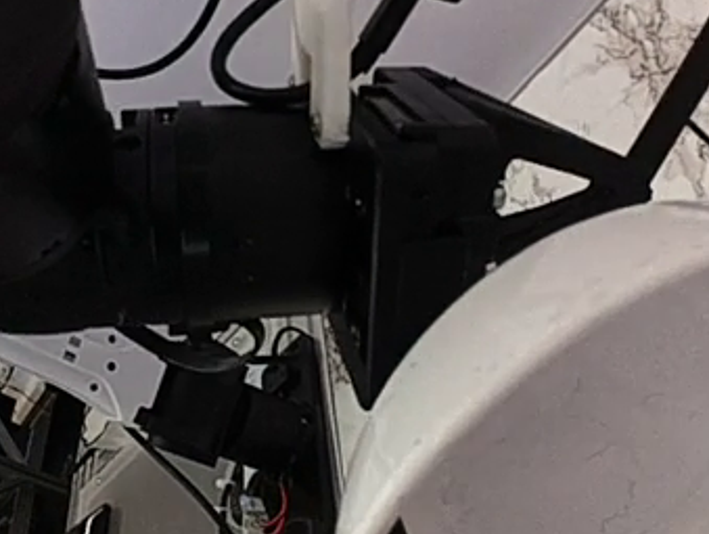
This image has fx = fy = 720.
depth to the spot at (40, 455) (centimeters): 345.8
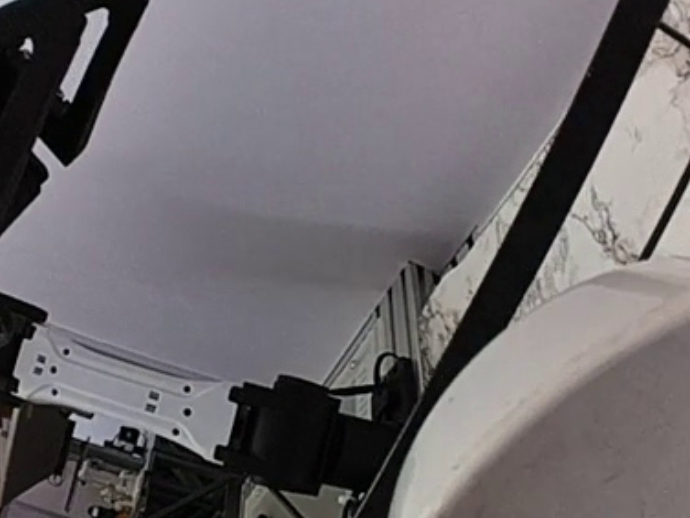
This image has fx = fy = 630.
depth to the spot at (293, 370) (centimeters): 78.9
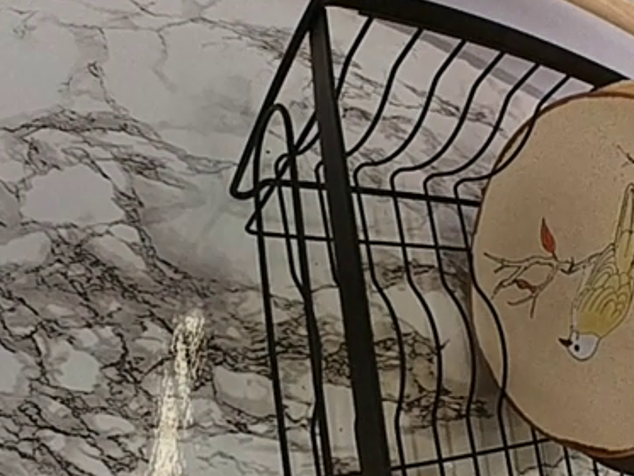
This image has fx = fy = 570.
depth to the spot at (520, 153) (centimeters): 33.5
